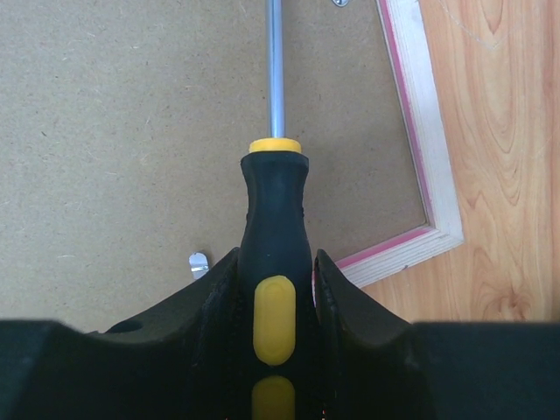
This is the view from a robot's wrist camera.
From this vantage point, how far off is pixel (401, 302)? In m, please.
0.21 metres.

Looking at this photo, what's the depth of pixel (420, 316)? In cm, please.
22 centimetres.

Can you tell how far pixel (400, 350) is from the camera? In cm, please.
4 centimetres.

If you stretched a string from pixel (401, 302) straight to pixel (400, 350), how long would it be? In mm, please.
185 millimetres.

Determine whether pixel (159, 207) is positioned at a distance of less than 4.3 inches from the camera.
No.

